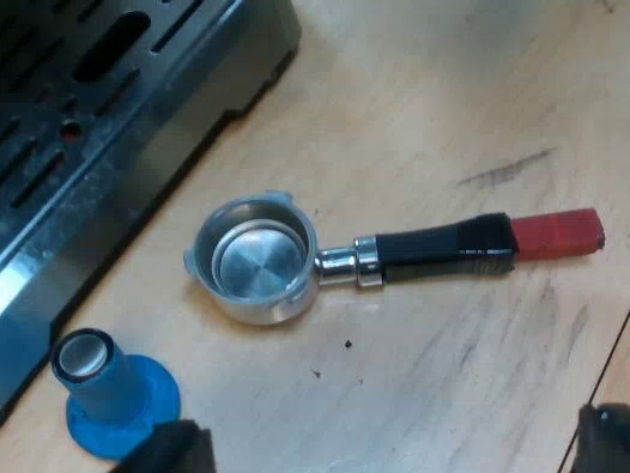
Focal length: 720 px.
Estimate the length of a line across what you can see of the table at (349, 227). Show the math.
Actual span ~ 24.8 cm
Edge pixels: (201, 161), (610, 344)
Span in the image = sqrt((610 - 201)**2 + (344 - 161)**2) = 448 px
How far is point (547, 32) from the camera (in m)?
0.481
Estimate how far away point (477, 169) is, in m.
0.426
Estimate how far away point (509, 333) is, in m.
0.376
